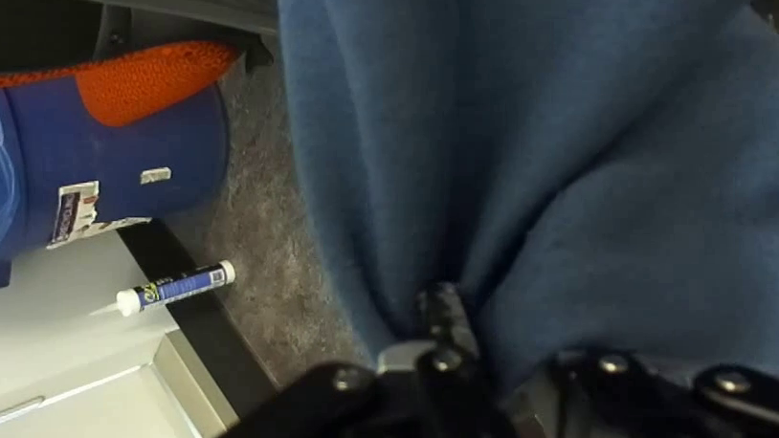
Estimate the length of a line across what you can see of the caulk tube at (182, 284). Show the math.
Physical size ≈ 30.0 cm
Opposite edges: (117, 305), (234, 269)
Apparent size = sqrt((234 - 117)^2 + (305 - 269)^2) = 122 px
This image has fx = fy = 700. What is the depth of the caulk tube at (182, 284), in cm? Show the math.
Depth = focal length * physical size / apparent size = 700 * 30.0 / 122 = 172.1 cm
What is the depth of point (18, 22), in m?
0.744
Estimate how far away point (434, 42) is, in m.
0.155
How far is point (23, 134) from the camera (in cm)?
133.3
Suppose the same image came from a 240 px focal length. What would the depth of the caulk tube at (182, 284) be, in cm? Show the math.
Depth = focal length * physical size / apparent size = 240 * 30.0 / 122 = 59.0 cm
